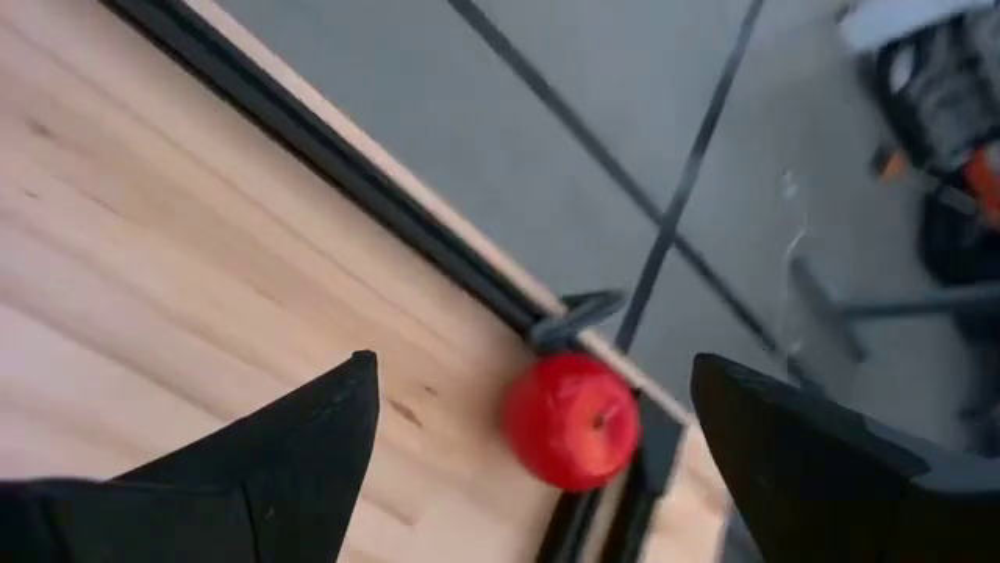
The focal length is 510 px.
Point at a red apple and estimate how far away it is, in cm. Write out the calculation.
Pixel: (571, 421)
Opposite edges: (523, 372), (621, 470)
Size in pixels = √((621 - 523)² + (470 - 372)²) = 139 px
Real size ≈ 8.1 cm
Distance from the camera = focal length × real size / size in pixels = 510 × 8.1 / 139 = 29.7 cm
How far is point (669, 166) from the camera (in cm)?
184.1
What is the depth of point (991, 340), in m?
3.056
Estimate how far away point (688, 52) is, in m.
2.024
